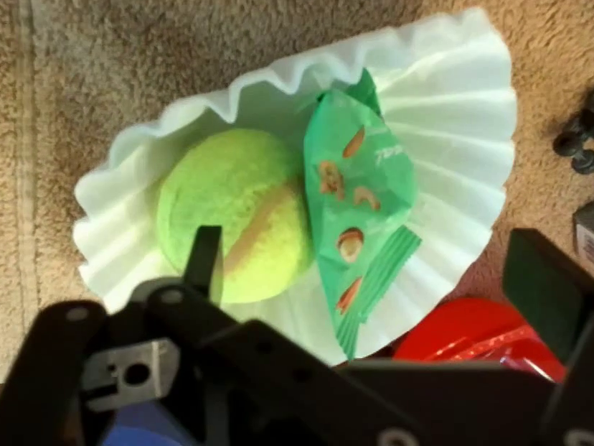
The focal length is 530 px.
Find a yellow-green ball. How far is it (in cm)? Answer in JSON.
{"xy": [237, 188], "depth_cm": 17.0}
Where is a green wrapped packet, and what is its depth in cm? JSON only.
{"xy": [352, 181], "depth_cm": 17.4}
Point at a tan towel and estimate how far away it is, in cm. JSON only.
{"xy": [542, 44], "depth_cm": 23.5}
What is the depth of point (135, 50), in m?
0.182
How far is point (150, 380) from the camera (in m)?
0.116
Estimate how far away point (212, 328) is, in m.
0.100
